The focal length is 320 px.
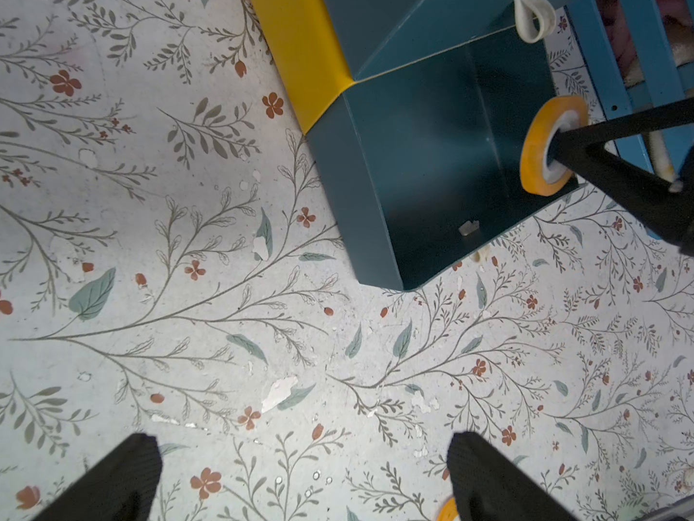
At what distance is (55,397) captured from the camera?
0.170 meters

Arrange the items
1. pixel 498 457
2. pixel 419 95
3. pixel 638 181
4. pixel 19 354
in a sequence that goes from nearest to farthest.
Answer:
pixel 498 457
pixel 19 354
pixel 638 181
pixel 419 95

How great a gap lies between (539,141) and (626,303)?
29.2 cm

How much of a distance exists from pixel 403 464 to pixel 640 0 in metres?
0.460

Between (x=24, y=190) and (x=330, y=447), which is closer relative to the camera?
(x=24, y=190)

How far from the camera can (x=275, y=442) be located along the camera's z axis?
0.227 metres

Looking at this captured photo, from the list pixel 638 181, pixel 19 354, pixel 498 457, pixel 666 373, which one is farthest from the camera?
pixel 666 373

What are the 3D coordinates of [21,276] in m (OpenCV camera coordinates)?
(-0.185, 0.009, 0.165)

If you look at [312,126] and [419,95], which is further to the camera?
[419,95]

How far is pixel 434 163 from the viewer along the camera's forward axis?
0.289 meters

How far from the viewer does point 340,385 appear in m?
0.250

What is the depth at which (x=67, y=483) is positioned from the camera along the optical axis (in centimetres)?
17.2

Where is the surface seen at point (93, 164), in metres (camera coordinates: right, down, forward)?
(-0.154, -0.054, 0.182)

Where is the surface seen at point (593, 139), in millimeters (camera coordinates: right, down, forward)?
(146, -68, 213)

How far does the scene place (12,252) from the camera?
0.536ft

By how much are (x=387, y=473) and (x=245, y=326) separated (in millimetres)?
165

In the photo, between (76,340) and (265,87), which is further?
(265,87)

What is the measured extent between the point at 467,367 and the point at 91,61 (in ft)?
1.161

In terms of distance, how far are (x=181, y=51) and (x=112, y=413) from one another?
0.725 feet

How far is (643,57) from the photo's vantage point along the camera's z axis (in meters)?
0.366

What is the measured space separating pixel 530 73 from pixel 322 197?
196mm

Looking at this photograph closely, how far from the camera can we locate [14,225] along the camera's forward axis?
164mm

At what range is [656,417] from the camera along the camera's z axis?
1.438ft
